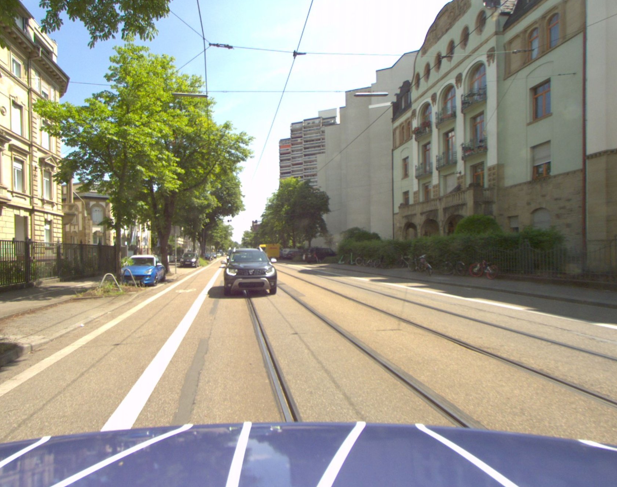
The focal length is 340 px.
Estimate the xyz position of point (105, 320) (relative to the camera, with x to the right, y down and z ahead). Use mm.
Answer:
(-5285, 2000, 7810)

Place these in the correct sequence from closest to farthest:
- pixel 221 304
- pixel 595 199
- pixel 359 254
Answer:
pixel 221 304
pixel 595 199
pixel 359 254

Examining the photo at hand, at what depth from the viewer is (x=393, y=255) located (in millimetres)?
26218

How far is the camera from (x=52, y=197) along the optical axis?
23.4 meters

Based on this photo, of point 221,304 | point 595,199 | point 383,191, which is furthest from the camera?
point 383,191

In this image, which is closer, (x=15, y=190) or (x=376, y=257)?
(x=15, y=190)

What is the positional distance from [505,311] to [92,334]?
10.1 m

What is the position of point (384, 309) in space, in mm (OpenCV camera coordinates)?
(1918, 1803, 9567)

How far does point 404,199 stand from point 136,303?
1235 inches

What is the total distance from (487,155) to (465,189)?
9.10 ft

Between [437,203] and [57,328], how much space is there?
86.8 ft

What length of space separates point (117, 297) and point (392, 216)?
38.2m

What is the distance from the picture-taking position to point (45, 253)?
13307mm

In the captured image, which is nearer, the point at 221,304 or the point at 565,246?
the point at 221,304

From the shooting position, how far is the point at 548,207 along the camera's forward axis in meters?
21.6

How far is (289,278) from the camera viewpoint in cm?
1907

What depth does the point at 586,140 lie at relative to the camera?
1949cm

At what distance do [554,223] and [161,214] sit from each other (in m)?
22.9

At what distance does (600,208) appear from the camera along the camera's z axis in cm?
1871

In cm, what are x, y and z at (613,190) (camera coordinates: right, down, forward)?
(1358, -237, 1843)

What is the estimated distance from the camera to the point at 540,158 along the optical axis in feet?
73.5

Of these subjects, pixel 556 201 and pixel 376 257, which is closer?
pixel 556 201

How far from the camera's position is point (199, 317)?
8065mm
